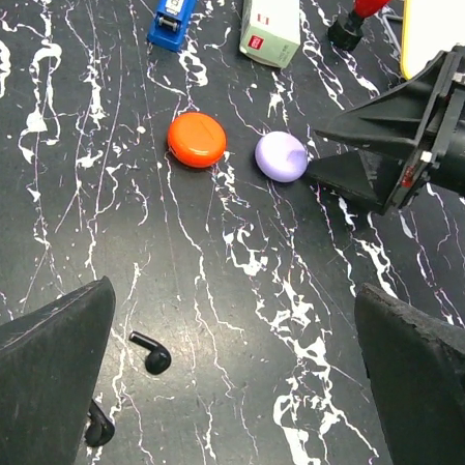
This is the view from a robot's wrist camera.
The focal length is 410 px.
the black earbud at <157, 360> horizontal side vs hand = left
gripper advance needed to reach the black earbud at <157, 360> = 3 cm
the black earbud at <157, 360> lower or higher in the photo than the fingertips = lower
